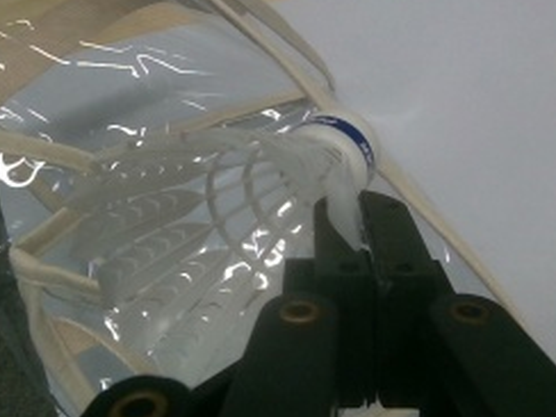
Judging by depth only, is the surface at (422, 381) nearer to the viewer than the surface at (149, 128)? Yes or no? yes
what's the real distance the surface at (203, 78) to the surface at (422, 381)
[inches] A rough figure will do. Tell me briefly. Approximately 14 in.
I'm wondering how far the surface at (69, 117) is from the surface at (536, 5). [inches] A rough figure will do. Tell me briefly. About 16 in.
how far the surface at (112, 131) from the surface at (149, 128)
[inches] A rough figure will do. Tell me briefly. Just about 1 in.
